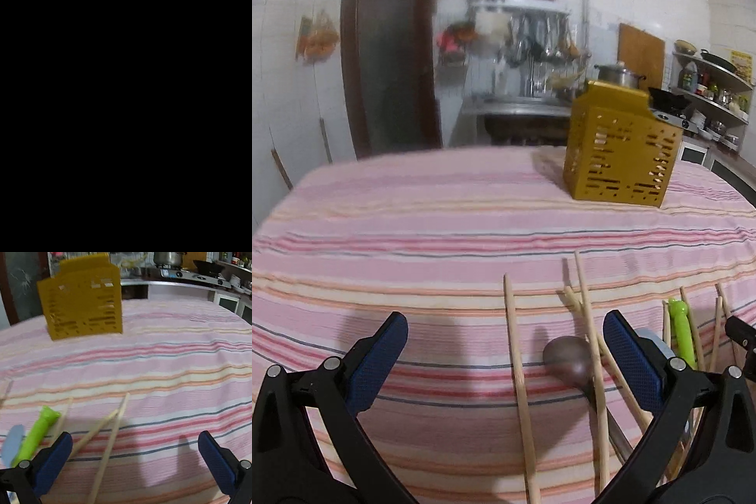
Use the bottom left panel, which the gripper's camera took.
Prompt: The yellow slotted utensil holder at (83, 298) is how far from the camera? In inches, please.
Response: 9.5 inches

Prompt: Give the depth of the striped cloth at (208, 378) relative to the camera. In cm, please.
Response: 18.3 centimeters

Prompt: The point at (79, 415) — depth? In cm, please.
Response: 15.5 centimeters

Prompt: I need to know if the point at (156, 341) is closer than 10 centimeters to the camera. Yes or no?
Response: No

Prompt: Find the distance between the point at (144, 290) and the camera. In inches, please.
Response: 37.9 inches

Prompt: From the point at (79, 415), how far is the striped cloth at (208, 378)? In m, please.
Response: 0.166 meters

